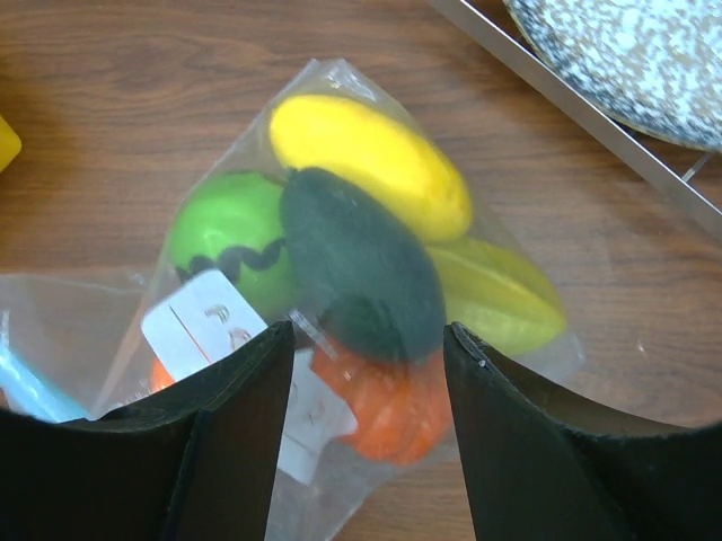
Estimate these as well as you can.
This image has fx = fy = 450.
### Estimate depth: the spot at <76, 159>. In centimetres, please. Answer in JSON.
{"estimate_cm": 30.5}

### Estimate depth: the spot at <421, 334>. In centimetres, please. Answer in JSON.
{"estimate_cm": 19.0}

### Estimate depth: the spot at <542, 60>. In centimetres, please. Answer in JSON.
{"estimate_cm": 20.8}

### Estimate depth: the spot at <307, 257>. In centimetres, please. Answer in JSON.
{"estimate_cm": 18.9}

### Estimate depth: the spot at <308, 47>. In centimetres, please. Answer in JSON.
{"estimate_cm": 28.1}

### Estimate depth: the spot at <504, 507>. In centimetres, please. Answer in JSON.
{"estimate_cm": 8.3}

